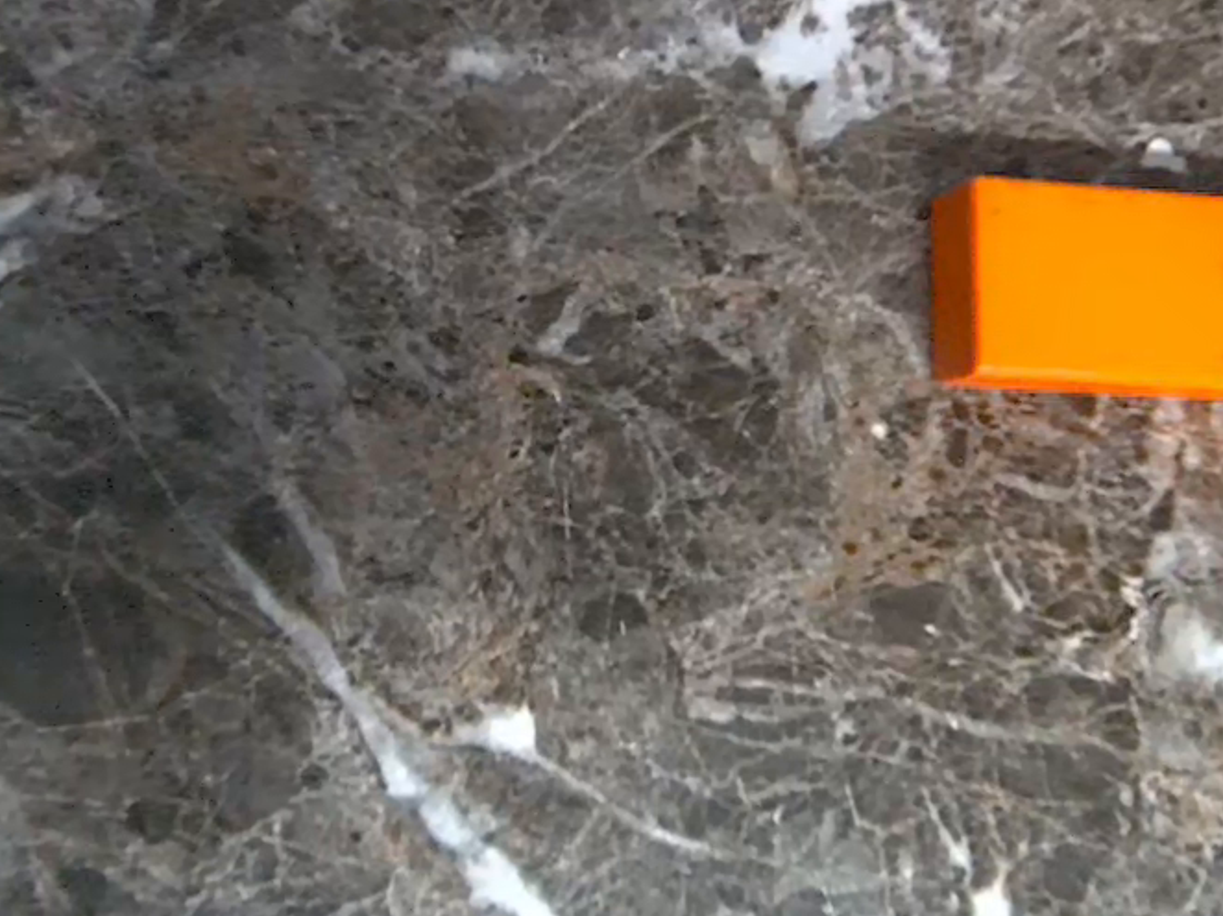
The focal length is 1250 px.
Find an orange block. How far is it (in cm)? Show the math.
Pixel: (1098, 289)
Edge pixels: (1197, 398), (1210, 197)
Size in pixels = sqrt((1210 - 1197)^2 + (398 - 197)^2) = 201 px
Physical size ≈ 3.0 cm
Depth = focal length * physical size / size in pixels = 1250 * 3.0 / 201 = 18.7 cm
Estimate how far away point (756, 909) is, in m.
0.182
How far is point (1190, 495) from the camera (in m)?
0.205
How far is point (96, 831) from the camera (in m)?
0.166
